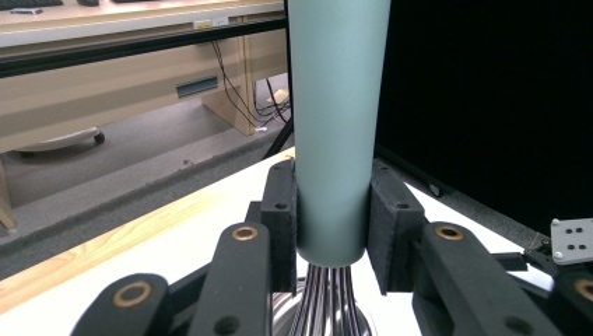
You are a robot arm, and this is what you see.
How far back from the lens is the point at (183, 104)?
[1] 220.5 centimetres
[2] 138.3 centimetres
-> [1] 220.5 centimetres
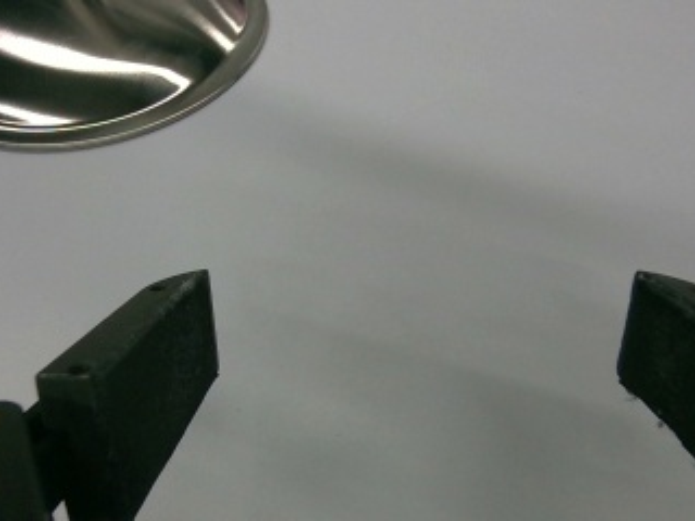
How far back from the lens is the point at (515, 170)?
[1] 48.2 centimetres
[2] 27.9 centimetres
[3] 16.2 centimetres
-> [3] 16.2 centimetres
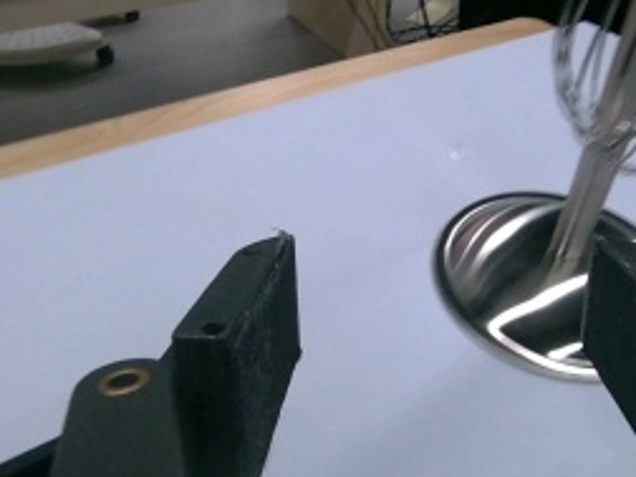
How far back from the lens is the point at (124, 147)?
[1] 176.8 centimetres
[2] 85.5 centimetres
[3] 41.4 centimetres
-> [3] 41.4 centimetres
